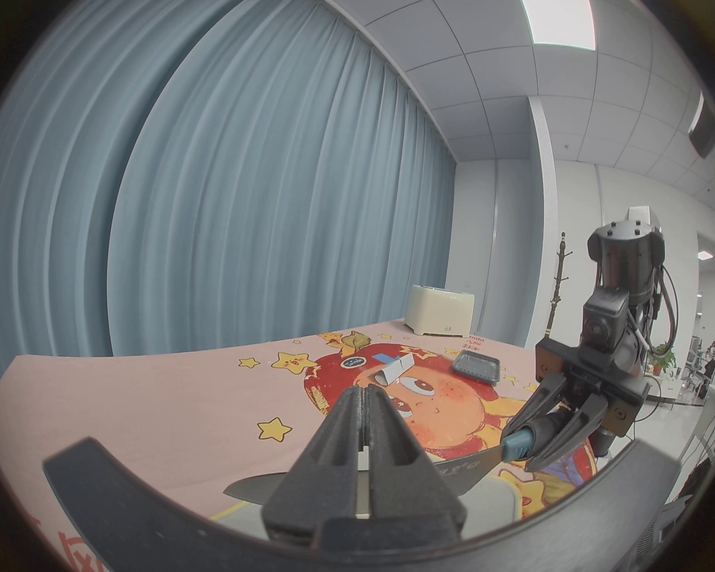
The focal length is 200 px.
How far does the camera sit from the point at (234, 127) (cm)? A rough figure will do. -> I'd estimate 62 centimetres.
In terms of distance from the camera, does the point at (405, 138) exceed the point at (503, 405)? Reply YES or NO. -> YES
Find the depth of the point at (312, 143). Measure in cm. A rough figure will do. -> 90 centimetres.
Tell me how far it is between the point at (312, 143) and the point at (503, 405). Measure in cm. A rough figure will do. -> Approximately 124 centimetres.
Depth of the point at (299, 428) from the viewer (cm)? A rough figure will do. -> That's 19 centimetres.
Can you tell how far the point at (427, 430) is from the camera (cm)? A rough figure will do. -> Around 21 centimetres.
